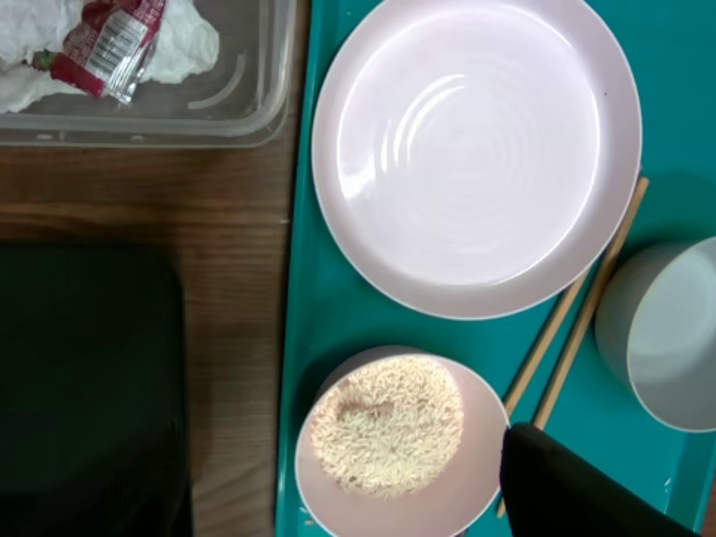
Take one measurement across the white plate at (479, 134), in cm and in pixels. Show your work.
True size ≈ 18.4 cm
Opposite edges: (313, 159), (639, 159)
Size in the image = 639 - 313 = 326 px
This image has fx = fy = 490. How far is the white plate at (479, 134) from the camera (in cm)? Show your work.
Depth = focal length · true size / size in the image = 490 · 18.4 / 326 = 27.7 cm
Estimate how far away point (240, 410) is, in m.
0.294
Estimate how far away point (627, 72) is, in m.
0.262
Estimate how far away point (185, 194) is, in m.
0.264
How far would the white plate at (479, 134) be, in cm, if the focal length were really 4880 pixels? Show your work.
Depth = focal length · true size / size in the image = 4880 · 18.4 / 326 = 275.4 cm
